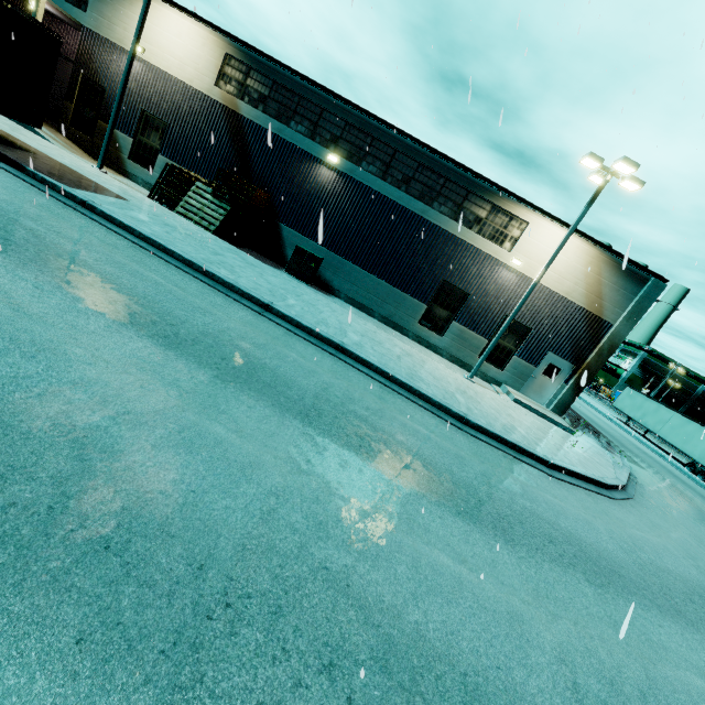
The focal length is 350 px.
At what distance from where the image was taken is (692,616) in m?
6.89

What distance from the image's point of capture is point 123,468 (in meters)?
3.42

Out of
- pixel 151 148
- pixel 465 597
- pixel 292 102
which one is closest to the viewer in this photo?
pixel 465 597

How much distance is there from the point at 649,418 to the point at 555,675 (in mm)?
40261

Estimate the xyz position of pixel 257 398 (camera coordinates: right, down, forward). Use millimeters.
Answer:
(-1560, 748, 5770)

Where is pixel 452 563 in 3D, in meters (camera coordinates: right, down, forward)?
(1.31, 2.78, 4.64)

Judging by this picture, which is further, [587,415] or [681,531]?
[587,415]

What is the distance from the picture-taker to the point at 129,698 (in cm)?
210

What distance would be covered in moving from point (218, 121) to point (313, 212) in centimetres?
619

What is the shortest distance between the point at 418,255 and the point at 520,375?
7.94m

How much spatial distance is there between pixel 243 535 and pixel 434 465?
4.41m

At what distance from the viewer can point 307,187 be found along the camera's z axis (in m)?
17.1

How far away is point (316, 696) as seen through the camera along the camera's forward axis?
2582mm

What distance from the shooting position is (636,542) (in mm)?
8914

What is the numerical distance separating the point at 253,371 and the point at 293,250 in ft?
37.8

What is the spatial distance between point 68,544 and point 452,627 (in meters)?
3.68

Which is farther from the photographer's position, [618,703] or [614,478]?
[614,478]

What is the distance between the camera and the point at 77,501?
116 inches

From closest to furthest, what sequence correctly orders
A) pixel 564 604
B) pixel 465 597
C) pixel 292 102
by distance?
pixel 465 597 < pixel 564 604 < pixel 292 102

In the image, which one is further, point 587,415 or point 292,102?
point 587,415

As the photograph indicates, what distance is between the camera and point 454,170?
16078mm

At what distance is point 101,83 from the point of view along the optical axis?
1733 cm

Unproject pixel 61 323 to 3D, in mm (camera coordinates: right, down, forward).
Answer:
(-4084, -409, 4941)
